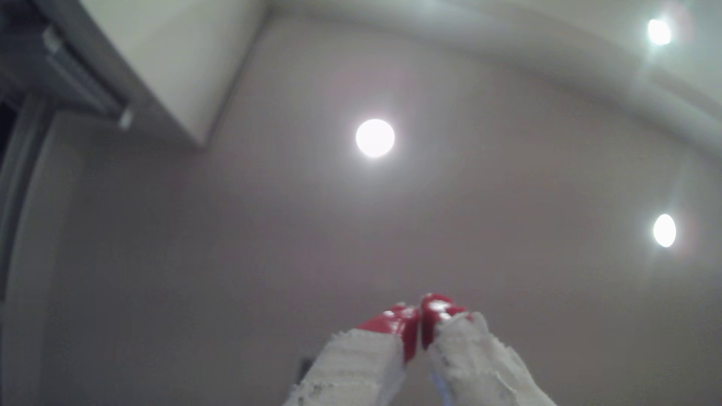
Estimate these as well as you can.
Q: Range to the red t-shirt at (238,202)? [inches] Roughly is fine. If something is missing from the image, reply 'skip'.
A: skip
Q: Locate the ceiling and estimate the distance from the camera (inches). If something is missing from the image, reply 'skip'.
A: (468,195), 38 inches
